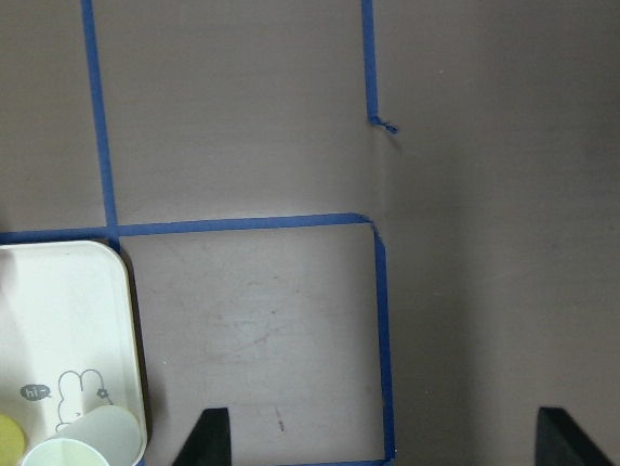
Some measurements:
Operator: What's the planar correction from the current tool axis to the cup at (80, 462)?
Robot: 26.4 centimeters left, then 18.5 centimeters down
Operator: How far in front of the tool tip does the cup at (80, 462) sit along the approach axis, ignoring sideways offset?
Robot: approx. 28.4 centimeters
